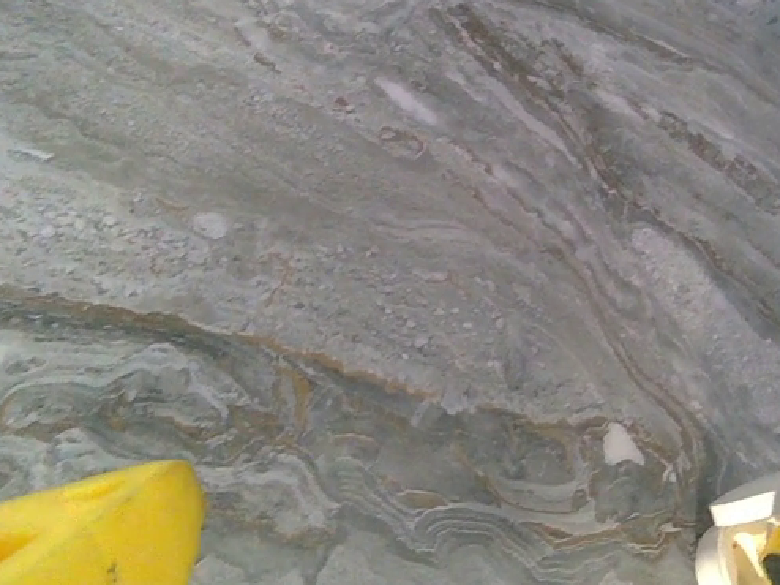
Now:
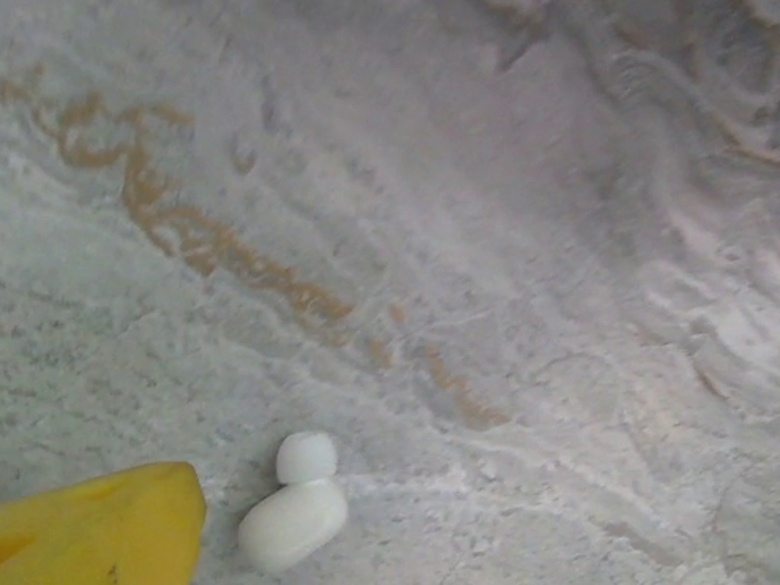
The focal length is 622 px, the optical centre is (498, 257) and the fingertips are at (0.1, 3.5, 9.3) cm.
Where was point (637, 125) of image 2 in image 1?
[456, 568]
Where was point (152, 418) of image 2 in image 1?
out of view
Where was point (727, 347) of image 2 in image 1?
out of view
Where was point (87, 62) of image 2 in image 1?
out of view
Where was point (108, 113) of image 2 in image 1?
out of view
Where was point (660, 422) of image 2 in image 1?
out of view
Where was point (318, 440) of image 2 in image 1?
out of view
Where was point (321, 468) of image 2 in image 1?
out of view
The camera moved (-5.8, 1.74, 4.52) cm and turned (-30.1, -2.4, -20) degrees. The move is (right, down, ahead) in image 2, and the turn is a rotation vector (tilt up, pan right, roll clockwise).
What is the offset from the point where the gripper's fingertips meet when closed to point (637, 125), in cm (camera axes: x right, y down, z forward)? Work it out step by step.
Match in image 1: (456, 568)
Lens distortion: small
Without the rotation = (456, 568) rotated by (30.1, 2.4, 20) degrees = (446, 199)
Disparity in x = 446 − 637 = -191 px
Pixels from centre = 446 − 498 = -52 px
Depth = (focal length × move right − pixels from centre × move ahead) ÷ disparity = (622 × (-5.8) − (-52) × 4.52) ÷ (-191) = (-3607.6 − (-235.04)) ÷ (-191) = -3372.56 ÷ (-191) = 17.7 cm
Right of the camera = (x − centre x) × depth ÷ focal length = (637 − 498) × 17.7 ÷ 622 = 4.0 cm
Down from the camera = (y − centre y) × depth ÷ focal length = (125 − 257) × 17.7 ÷ 622 = -3.8 cm
From the fingertips = (right, down, depth) − fingertips = (4.0, -3.8, 17.7) − (0.1, 3.5, 9.3) = (3.9, -7.3, 8.4) cm
Between the fingers? no
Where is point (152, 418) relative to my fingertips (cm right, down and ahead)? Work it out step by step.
Match in image 1: out of view, so can't triangulate
Depth by eye ≈ 11.6 cm
Right of the camera = (x − centre x) × depth ÷ focal length = (152 − 498) × 11.6 ÷ 622 = -6.5 cm
Down from the camera = (y − centre y) × depth ÷ focal length = (418 − 257) × 11.6 ÷ 622 = 3.0 cm
From the fingertips = (right, down, depth) − fingertips = (-6.5, 3.0, 11.6) − (0.1, 3.5, 9.3) = (-6.6, -0.5, 2.3) cm
Between the fingers? no
